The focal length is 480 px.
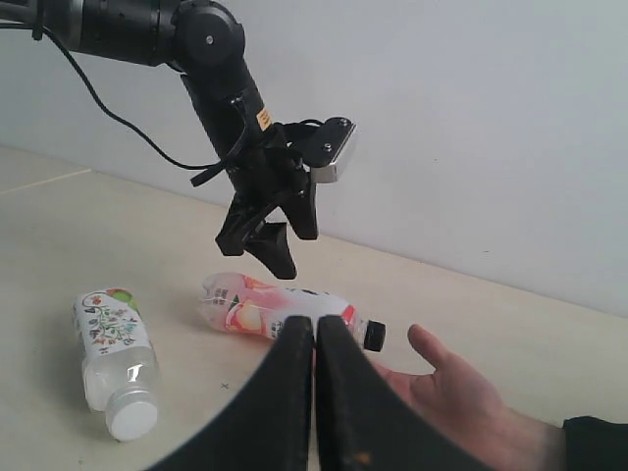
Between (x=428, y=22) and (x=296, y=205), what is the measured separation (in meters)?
0.35

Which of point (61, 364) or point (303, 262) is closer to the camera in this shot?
point (61, 364)

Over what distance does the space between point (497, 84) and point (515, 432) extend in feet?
1.44

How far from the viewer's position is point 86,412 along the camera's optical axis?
1.450ft

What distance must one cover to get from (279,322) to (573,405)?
0.31 meters

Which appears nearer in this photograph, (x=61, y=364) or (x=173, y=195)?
(x=61, y=364)

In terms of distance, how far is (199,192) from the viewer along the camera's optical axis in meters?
0.93

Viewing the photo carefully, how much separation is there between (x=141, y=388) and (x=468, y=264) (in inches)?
19.64

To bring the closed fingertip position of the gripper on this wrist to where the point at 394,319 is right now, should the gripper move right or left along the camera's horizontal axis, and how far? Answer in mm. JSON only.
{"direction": "right", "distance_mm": 102}

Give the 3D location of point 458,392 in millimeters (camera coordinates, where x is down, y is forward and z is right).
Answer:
(134, 371, 112)

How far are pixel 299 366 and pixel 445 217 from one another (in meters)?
0.66

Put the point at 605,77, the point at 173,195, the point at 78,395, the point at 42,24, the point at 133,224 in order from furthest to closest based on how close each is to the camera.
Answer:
the point at 173,195
the point at 133,224
the point at 605,77
the point at 78,395
the point at 42,24

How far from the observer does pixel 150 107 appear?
35.58 inches

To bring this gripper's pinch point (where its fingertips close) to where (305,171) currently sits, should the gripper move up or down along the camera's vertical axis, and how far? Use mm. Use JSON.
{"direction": "up", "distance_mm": 75}

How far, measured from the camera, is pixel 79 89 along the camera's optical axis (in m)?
0.97

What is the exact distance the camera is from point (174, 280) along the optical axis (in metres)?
0.66

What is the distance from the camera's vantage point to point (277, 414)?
0.07m

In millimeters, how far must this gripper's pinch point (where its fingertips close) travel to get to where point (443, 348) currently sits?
316

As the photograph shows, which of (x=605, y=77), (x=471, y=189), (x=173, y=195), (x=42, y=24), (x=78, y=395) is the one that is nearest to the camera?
(x=42, y=24)

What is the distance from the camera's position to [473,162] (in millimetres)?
674

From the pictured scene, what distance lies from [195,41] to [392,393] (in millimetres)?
351

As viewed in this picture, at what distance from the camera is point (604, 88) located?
57.5 cm

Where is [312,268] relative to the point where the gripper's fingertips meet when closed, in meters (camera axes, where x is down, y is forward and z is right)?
(0.043, 0.597, -0.001)

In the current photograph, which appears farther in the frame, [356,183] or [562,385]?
[356,183]

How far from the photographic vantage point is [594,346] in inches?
23.14

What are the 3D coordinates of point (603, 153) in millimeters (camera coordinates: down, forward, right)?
(-77, 599, 357)

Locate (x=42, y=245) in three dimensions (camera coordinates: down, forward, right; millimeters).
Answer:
(43, 723, -399)
